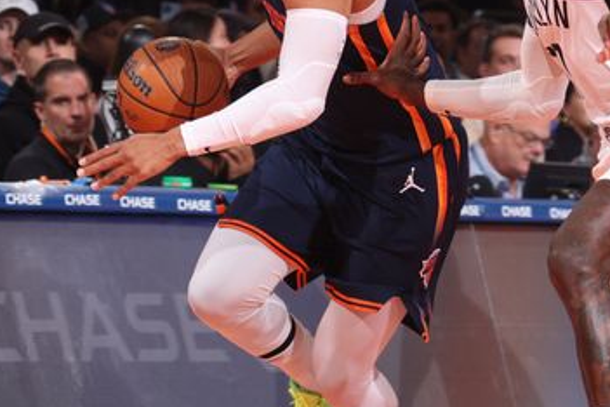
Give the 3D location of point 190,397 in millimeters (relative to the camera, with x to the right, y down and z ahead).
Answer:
(-460, 777, 16463)

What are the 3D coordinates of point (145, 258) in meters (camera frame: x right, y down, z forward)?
(-0.65, 0.22, 16.63)

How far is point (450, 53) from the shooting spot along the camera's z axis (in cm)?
2547

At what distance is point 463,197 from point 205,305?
117 centimetres

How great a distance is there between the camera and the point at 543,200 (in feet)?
59.6

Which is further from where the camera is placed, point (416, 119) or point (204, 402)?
point (204, 402)

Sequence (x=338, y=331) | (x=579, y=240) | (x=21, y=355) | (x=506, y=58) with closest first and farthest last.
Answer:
1. (x=579, y=240)
2. (x=338, y=331)
3. (x=21, y=355)
4. (x=506, y=58)

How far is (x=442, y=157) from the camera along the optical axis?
1255 centimetres

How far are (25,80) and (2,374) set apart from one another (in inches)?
145

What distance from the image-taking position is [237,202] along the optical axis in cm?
1238

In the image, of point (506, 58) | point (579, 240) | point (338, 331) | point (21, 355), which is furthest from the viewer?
point (506, 58)

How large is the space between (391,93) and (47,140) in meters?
6.04

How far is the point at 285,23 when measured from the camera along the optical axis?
11.7m

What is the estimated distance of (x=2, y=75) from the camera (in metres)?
21.9

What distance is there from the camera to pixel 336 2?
11518 mm

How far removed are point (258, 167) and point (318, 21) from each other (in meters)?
1.36

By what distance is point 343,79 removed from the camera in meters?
12.2

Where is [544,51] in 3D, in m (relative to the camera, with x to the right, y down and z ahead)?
(0.68, -0.43, 11.64)

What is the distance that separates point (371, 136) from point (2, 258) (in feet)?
13.1

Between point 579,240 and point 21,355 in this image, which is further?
point 21,355

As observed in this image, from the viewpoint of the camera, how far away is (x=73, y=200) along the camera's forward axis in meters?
16.3

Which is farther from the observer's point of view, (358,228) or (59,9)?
(59,9)

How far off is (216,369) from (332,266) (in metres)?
4.39
